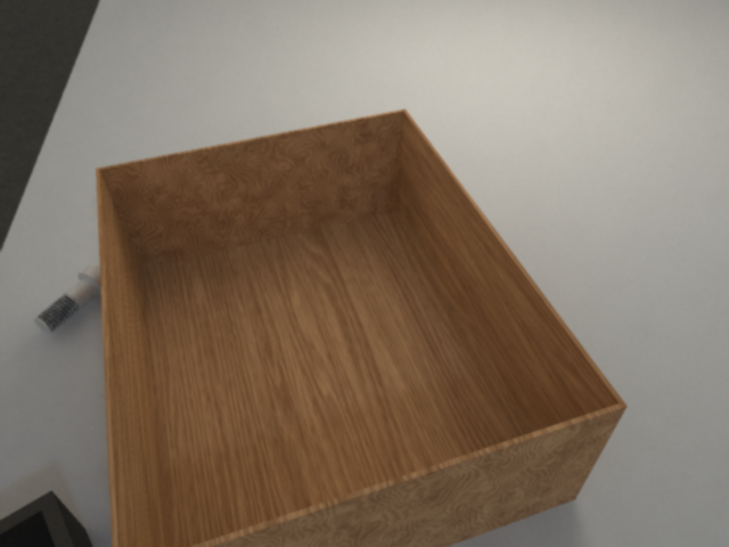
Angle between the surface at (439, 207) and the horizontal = 90°
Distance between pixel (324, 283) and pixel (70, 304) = 18.2cm
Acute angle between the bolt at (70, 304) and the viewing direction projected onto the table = 30°
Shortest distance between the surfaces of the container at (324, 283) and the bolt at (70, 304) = 1.6cm
